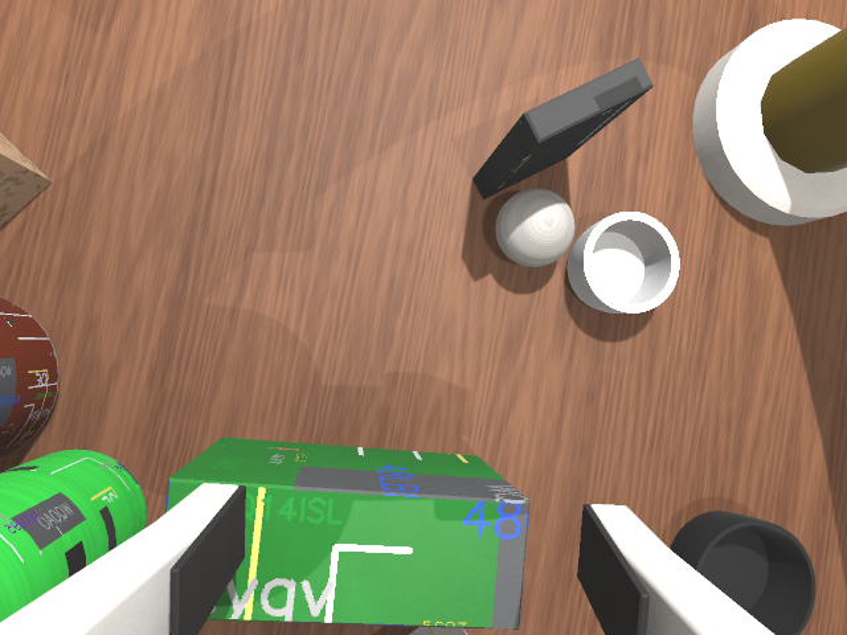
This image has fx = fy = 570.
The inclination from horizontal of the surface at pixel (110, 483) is 90°.
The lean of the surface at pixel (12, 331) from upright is 0°.
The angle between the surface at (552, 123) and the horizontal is 1°.
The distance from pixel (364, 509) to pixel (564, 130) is 131 mm.
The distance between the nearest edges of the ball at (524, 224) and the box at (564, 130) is 6 mm.
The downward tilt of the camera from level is 82°.
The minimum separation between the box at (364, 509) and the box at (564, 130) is 110 mm.
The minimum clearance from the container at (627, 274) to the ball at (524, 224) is 5 mm.
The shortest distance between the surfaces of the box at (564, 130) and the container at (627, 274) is 31 mm.
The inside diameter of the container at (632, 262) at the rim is 35 mm.
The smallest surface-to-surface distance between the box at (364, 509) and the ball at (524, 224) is 82 mm.
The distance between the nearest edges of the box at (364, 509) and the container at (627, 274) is 80 mm.
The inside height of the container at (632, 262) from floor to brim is 19 mm.
